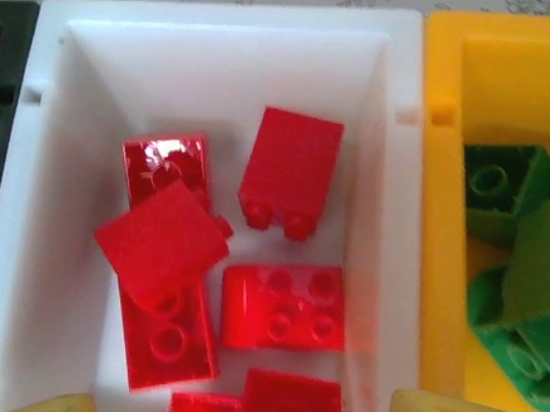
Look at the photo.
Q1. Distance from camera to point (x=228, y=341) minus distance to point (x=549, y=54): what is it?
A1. 3.5 centimetres

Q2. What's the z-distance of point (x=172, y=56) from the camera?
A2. 16.4 centimetres

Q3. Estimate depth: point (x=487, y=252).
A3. 20.7 centimetres

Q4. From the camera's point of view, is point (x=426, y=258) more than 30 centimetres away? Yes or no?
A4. no

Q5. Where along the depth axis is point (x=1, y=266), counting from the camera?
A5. 13.2 centimetres

